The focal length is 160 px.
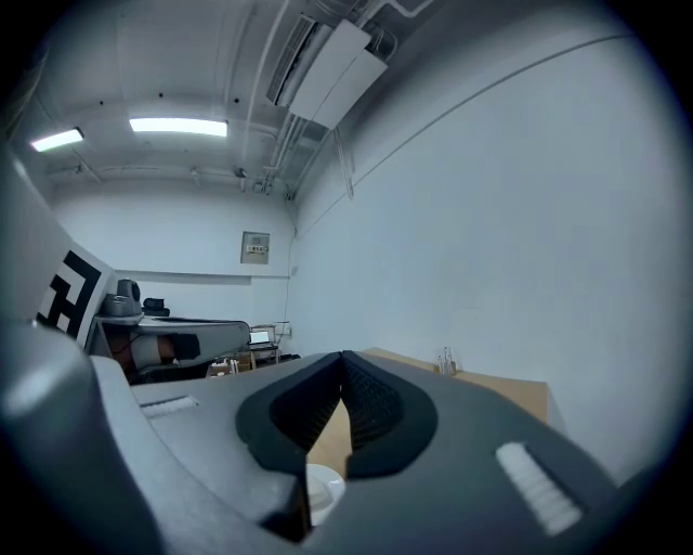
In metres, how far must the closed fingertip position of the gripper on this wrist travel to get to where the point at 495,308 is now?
0.740

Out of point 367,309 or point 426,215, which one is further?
point 367,309

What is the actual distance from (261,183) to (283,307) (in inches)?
83.06

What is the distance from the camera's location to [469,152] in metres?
0.557

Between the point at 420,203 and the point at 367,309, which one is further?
the point at 367,309

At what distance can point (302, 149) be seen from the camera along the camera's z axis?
6.118 feet

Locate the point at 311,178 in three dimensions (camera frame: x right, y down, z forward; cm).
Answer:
(-48.8, -142.8, 219.1)

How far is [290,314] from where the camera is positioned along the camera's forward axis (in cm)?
277.7

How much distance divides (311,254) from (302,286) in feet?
1.673

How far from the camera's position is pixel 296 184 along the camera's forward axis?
7.911 feet

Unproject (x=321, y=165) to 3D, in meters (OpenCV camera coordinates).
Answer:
(-0.311, -1.464, 1.939)

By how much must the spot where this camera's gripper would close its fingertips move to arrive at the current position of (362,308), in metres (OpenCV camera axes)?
(0.142, 0.200, 1.117)

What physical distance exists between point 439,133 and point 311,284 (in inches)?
74.56

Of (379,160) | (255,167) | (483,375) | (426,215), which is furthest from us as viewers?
(255,167)

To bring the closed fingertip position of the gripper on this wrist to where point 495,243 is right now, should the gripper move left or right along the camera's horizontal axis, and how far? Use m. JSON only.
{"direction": "right", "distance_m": 0.617}

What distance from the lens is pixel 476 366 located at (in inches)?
21.33

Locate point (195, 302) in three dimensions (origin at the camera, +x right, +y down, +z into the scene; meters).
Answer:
(-2.291, 0.430, 1.991)

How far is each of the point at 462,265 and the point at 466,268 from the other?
0.021 meters

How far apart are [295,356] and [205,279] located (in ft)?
6.220

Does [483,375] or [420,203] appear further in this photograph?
[420,203]

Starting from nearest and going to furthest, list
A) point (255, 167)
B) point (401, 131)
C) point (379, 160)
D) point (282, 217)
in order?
point (401, 131) → point (379, 160) → point (255, 167) → point (282, 217)

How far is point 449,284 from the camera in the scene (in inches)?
27.10

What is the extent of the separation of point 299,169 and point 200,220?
175.6cm

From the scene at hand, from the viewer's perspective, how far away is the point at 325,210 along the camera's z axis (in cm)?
179.4

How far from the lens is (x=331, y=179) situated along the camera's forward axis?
1691 millimetres

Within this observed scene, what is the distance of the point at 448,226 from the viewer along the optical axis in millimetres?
692

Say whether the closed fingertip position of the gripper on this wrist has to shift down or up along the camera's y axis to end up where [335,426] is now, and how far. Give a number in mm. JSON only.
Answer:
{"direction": "down", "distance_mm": 396}
